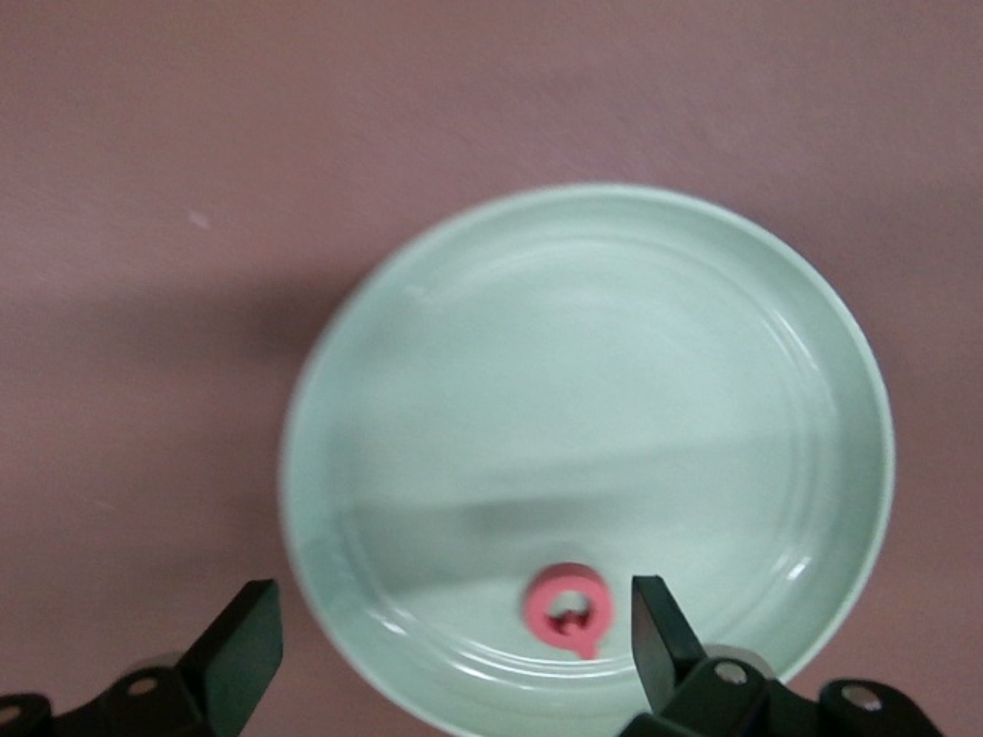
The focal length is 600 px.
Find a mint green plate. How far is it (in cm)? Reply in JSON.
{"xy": [605, 376], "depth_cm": 20.6}
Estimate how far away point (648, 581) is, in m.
0.140
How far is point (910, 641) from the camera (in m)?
0.232
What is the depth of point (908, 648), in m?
0.233
